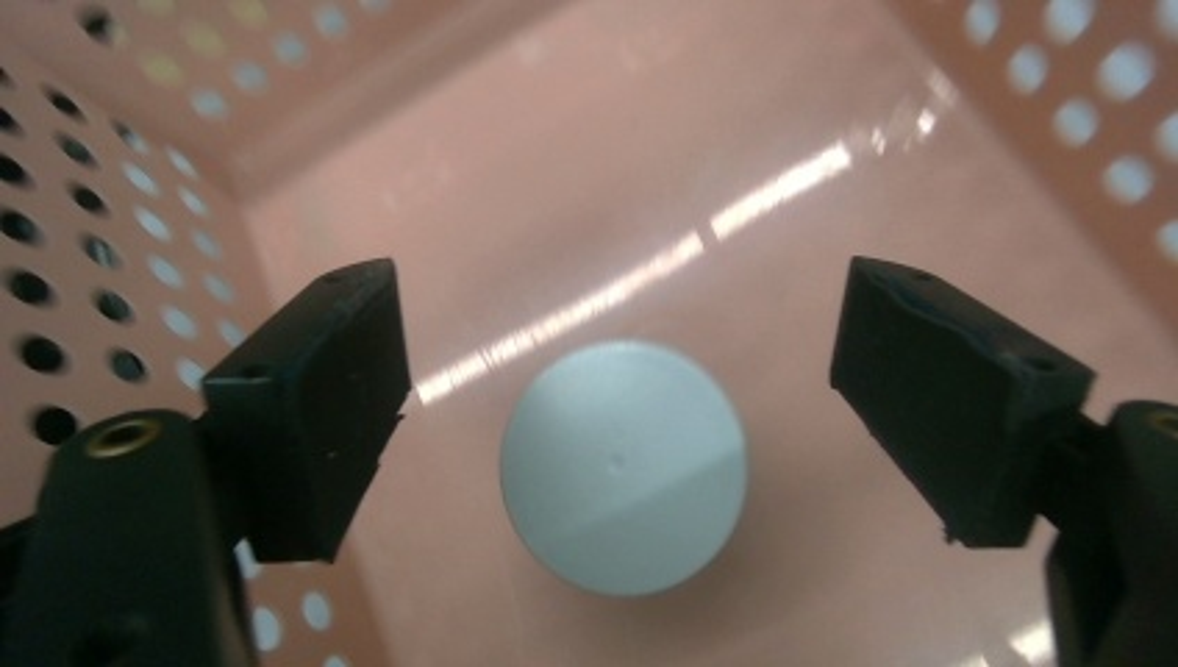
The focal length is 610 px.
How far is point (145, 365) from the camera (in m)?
0.13
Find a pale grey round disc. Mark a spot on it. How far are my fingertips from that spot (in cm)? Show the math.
Where the fingertips would meet: pixel (616, 308), depth ~ 10.8 cm
Pale grey round disc: pixel (623, 465), depth ~ 9.5 cm
Forward = object depth - fingertip depth = 9.5 - 10.8 = -1.3 cm
Right of the fingertips ~ 0.1 cm
Down from the fingertips ~ 2.5 cm
Total distance = sqrt(forward**2 + right**2 + down**2) = sqrt((-1.3)**2 + 0.1**2 + 2.5**2) = 2.8 cm
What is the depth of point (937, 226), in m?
0.14
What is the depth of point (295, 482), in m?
0.07
